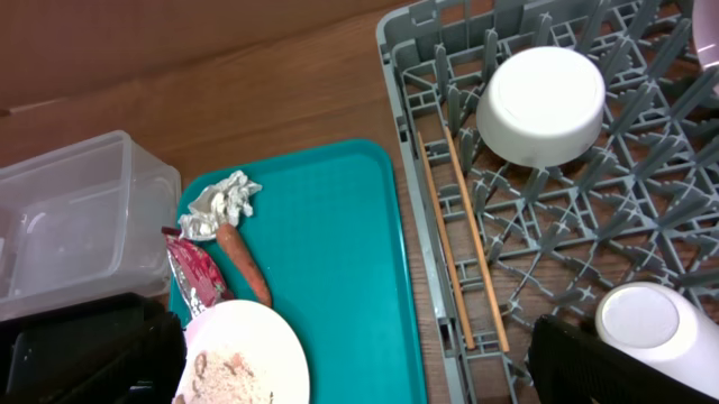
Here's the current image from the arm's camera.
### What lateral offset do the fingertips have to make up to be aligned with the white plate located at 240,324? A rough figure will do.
Approximately 5 inches to the left.

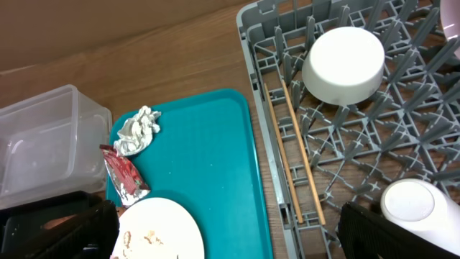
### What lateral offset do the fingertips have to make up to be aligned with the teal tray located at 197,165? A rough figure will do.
Approximately 2 inches to the left.

